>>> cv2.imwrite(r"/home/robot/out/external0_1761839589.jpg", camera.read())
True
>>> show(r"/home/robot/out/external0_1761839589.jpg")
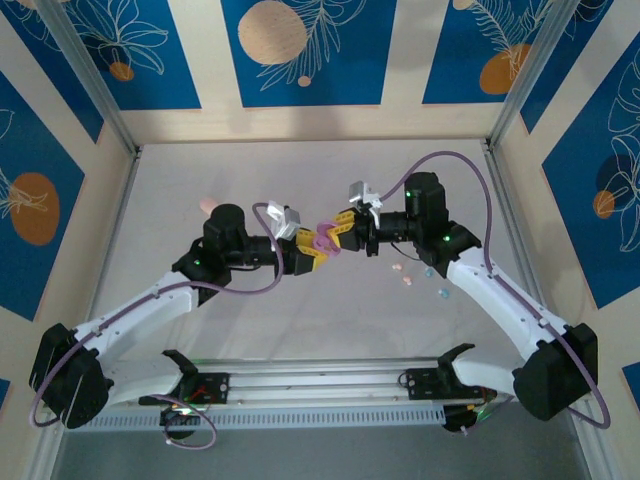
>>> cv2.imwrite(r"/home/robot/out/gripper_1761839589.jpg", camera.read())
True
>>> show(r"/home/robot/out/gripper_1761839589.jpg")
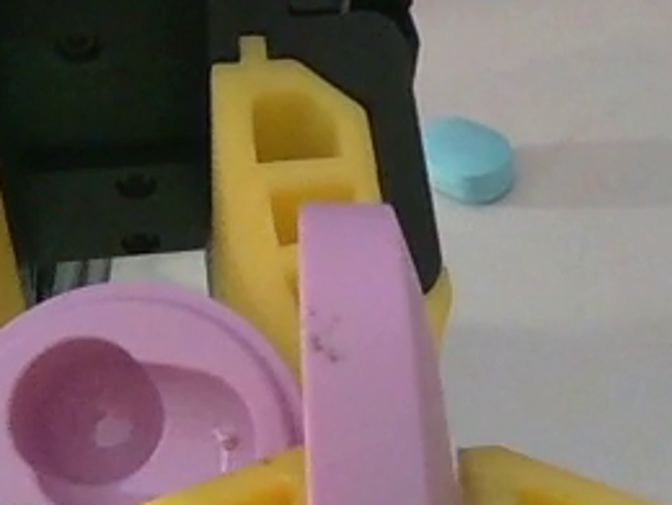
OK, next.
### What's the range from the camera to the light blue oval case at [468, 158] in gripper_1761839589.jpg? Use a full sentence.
In camera coordinates, the light blue oval case at [468, 158] in gripper_1761839589.jpg has a depth of 53.9 cm.

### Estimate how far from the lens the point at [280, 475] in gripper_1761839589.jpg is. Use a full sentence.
Seen from the camera, the point at [280, 475] in gripper_1761839589.jpg lies at a depth of 8.5 cm.

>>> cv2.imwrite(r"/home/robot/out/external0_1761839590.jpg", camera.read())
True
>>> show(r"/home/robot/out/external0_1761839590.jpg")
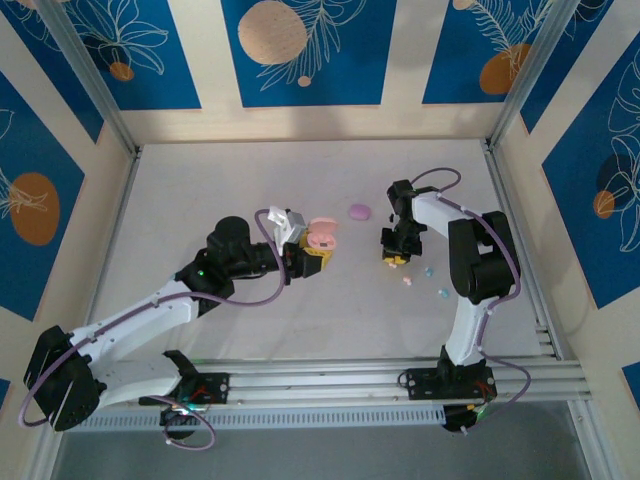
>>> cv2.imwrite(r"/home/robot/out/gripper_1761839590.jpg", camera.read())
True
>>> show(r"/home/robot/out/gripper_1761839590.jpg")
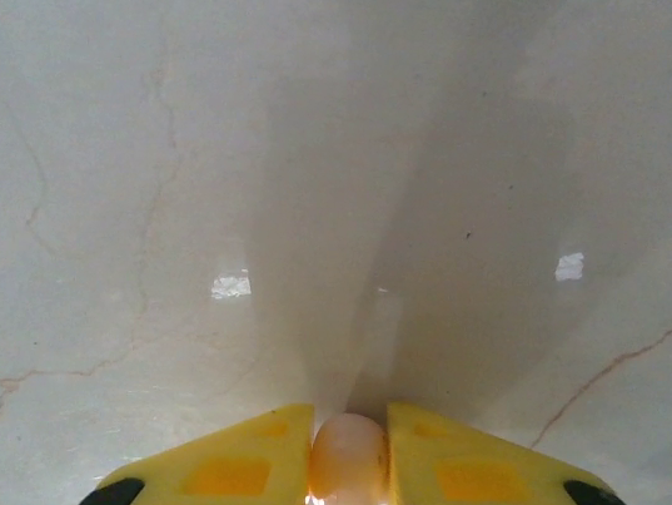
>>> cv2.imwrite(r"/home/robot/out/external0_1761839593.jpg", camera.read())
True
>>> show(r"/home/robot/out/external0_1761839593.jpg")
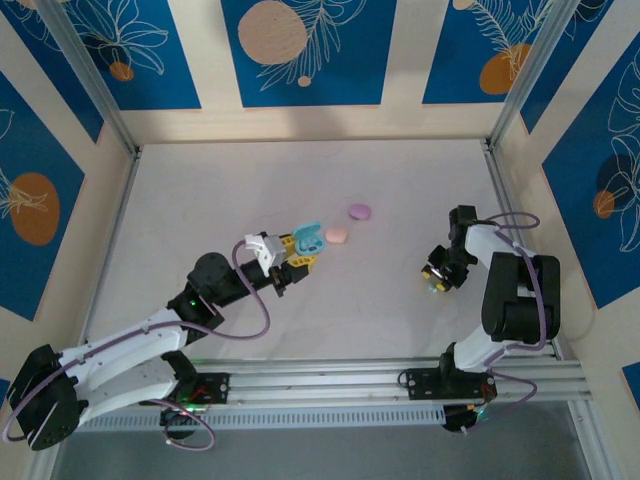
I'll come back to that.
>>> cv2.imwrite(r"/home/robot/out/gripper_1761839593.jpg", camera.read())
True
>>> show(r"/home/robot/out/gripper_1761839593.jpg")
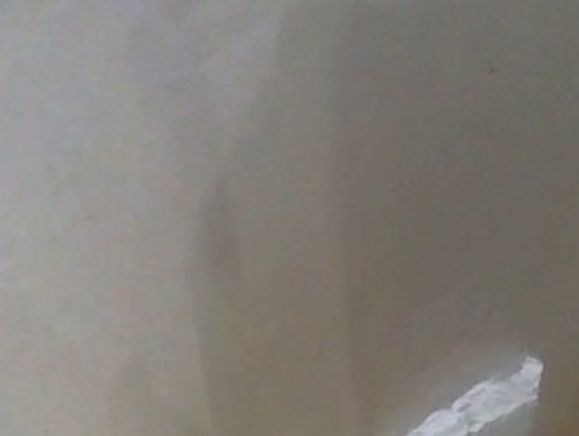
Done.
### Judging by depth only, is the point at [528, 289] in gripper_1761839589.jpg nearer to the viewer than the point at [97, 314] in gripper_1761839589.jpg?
no

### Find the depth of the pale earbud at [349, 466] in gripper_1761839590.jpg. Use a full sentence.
From the lens, the pale earbud at [349, 466] in gripper_1761839590.jpg is about 8.3 cm away.

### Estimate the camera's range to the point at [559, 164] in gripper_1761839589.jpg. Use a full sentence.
Measured from the camera, the point at [559, 164] in gripper_1761839589.jpg is 55.8 cm away.

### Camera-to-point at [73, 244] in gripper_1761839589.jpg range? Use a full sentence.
Measured from the camera, the point at [73, 244] in gripper_1761839589.jpg is 16.9 cm away.

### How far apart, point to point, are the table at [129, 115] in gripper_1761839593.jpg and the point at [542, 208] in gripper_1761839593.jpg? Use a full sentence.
Going straight from the table at [129, 115] in gripper_1761839593.jpg to the point at [542, 208] in gripper_1761839593.jpg covers 3.7 cm.

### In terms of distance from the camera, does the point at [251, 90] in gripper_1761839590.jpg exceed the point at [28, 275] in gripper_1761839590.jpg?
no

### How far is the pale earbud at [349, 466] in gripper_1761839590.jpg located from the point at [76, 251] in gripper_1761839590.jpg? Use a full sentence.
The distance from the pale earbud at [349, 466] in gripper_1761839590.jpg to the point at [76, 251] in gripper_1761839590.jpg is 5.9 cm.

